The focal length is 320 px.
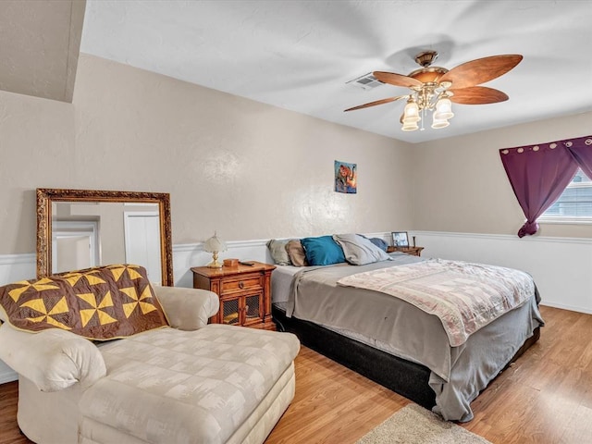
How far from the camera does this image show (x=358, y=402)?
2035 mm

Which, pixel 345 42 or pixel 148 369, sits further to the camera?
pixel 345 42

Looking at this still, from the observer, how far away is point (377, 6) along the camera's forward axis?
72.7 inches

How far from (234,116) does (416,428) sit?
9.59 ft

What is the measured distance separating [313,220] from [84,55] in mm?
2662

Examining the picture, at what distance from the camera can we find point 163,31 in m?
2.11

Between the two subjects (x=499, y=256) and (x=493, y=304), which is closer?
(x=493, y=304)

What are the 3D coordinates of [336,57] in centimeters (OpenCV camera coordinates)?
(30, -124, 244)

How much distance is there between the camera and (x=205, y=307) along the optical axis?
82.2 inches

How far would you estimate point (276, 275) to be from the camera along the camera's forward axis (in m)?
3.19

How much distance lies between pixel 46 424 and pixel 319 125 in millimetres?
3598

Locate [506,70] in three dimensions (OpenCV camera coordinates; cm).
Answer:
(128, -92, 197)

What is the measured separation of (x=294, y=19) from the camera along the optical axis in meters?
1.97

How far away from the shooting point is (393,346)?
2094mm

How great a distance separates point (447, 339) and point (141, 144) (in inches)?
104

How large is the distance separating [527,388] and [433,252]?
10.3ft

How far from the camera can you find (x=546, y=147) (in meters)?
3.95

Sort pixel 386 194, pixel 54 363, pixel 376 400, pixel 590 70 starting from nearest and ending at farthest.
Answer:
1. pixel 54 363
2. pixel 376 400
3. pixel 590 70
4. pixel 386 194

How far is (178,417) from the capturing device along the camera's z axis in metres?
1.17

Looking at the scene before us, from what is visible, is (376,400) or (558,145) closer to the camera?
(376,400)

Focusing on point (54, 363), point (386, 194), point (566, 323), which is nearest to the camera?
point (54, 363)

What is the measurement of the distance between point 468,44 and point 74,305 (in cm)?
301

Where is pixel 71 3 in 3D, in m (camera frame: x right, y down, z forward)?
(-0.86, -0.84, 1.24)
